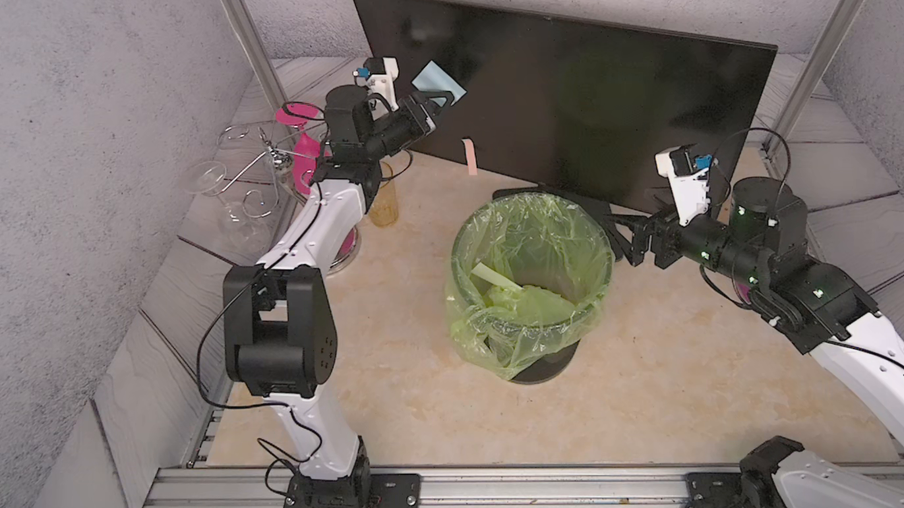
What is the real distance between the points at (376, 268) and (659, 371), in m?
0.58
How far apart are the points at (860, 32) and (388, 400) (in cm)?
111.4
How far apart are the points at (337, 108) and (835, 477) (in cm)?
75.8
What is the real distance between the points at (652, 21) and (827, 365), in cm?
73.2
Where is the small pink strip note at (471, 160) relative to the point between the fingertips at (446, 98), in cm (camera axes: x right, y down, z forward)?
3.7, 10.2, 8.1
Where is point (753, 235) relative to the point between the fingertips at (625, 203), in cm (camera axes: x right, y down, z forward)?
9.1, 2.5, -17.7
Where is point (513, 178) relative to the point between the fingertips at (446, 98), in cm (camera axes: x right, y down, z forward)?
11.6, 13.5, 10.5
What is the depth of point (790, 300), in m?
0.49
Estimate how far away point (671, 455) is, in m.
0.79
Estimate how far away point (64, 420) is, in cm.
61.0
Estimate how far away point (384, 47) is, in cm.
84.5
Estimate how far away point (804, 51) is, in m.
1.07
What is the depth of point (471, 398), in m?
0.85
